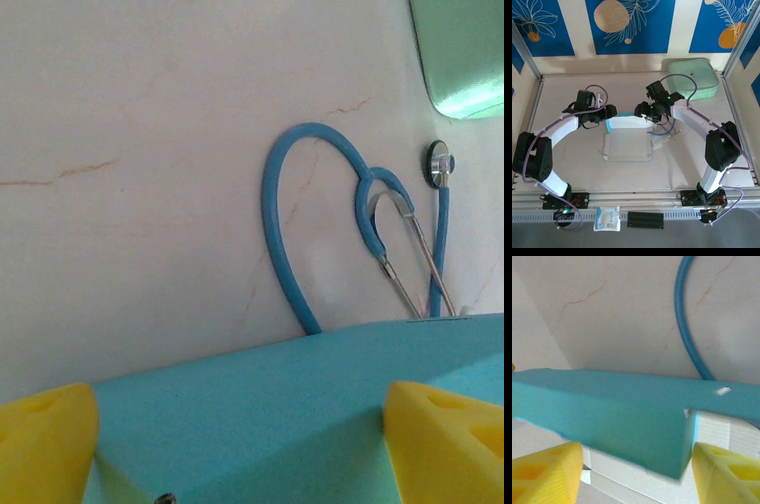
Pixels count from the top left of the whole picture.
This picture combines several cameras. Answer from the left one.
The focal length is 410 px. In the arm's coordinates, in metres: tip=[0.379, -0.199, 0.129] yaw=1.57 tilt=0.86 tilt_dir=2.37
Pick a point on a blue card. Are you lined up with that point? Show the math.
Blue card: pixel (253, 399)
Spot straight below the gripper: (239, 405)
Gap right in the image ≈ 0.017 m
Gap up in the image ≈ -0.003 m
Image right, in the arm's axes = (cos(yaw), sin(yaw)) = (cos(1.57), sin(1.57)) = (0.001, 1.000)
Image up, in the arm's axes = (-sin(yaw), cos(yaw)) = (-1.000, 0.001)
Move = gap right × image right + gap up × image up = 0.017 × (0.001, 1.000) + (-0.003) × (-1.000, 0.001) = (0.003, 0.017) m
Target = tip + move = (0.379, -0.199) + (0.003, 0.017) = (0.382, -0.182) m
Distance to move = √(0.003² + 0.017²) = 0.017 m
Lined up (within 0.02 m)? 0.017 < 0.02, so yes
